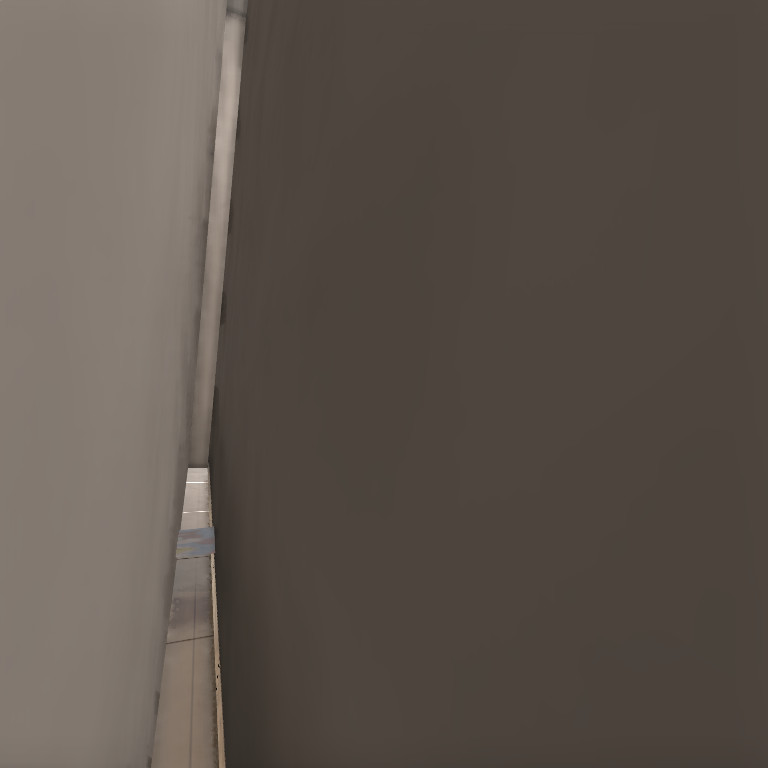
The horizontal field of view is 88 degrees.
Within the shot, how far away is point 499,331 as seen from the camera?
11.3 cm

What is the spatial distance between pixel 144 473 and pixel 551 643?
21.7 cm

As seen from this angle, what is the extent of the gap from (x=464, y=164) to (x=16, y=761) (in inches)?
7.12

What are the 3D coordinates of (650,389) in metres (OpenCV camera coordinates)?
(0.049, 0.001, 0.074)

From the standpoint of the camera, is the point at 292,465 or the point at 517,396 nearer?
the point at 517,396

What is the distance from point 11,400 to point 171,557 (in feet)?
2.84

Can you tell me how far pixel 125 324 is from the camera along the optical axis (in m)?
0.13

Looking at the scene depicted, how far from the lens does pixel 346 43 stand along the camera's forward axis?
11.15 inches

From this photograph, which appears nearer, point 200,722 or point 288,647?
point 288,647

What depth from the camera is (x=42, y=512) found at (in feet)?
0.24

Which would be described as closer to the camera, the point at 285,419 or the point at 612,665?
the point at 612,665

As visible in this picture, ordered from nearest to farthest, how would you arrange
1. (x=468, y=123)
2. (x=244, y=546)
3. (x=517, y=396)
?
(x=517, y=396) → (x=468, y=123) → (x=244, y=546)

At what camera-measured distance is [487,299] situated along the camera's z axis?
11.9 cm

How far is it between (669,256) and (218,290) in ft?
7.97

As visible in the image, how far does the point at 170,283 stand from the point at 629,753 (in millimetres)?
318

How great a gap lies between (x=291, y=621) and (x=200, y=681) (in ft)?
2.42

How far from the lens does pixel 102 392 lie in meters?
0.11

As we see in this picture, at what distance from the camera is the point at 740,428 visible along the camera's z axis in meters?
0.06

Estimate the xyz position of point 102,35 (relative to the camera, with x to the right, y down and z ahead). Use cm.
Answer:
(-5.9, -7.4, 8.4)

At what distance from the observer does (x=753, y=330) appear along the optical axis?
0.06m

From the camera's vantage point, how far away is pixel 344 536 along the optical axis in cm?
21.2

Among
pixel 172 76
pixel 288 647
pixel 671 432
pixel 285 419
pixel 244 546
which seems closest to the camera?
pixel 671 432

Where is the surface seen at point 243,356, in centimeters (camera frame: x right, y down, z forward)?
(-28.5, -5.6, 81.0)
